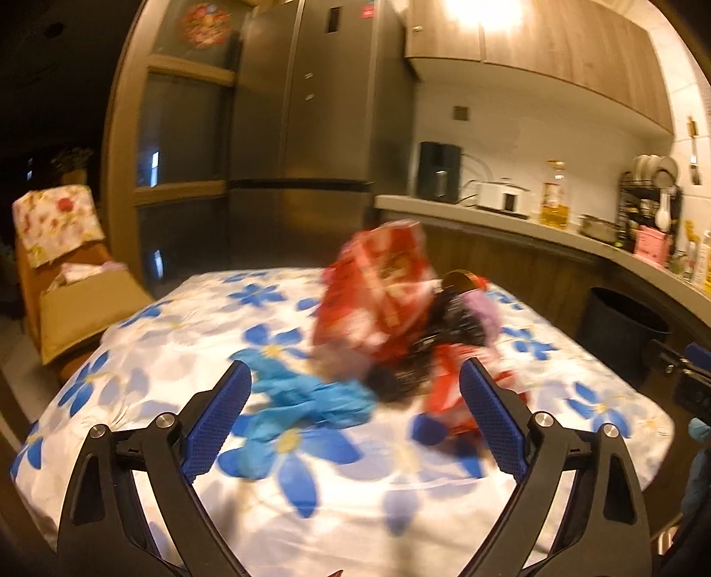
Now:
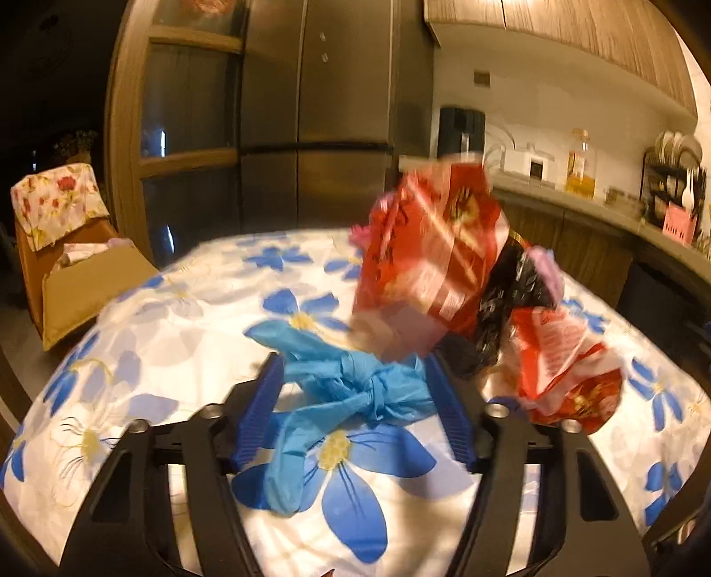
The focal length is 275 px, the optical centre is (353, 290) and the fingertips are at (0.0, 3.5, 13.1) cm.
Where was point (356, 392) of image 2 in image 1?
[303, 401]
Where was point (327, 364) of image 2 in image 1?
[285, 381]
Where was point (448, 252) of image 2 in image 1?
[378, 301]
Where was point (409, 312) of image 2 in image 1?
[346, 347]
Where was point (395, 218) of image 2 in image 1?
[340, 274]
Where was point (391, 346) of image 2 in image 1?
[342, 370]
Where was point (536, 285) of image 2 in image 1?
[469, 321]
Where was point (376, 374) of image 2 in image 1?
[318, 390]
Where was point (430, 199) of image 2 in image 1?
[371, 257]
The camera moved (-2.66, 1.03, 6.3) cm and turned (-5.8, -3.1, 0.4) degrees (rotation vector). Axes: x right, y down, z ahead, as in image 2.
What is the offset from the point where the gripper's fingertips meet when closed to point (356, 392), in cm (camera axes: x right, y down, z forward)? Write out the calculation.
Match in image 1: (303, 401)
Lens distortion: too large to triangulate
Depth ≈ 13.3 cm
Right of the camera ≈ 0.1 cm
Down from the camera ≈ 5.2 cm
From the fingertips = (right, down, depth) - fingertips = (0.1, 5.2, 13.3) - (0.0, 3.5, 13.1) = (0.1, 1.7, 0.2) cm
Is that point where the fingertips would close? maybe
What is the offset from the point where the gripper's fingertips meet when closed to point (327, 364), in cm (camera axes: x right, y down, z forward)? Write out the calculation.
Match in image 1: (285, 381)
Lens distortion: too large to triangulate
Depth ≈ 13.9 cm
Right of the camera = (x - centre x) * depth / focal length = (327 - 353) * 13.9 / 275 = -1.3 cm
Down from the camera = (y - centre y) * depth / focal length = (364 - 290) * 13.9 / 275 = 3.7 cm
From the fingertips = (right, down, depth) - fingertips = (-1.3, 3.7, 13.9) - (0.0, 3.5, 13.1) = (-1.3, 0.2, 0.8) cm
Is that point where the fingertips would close? maybe
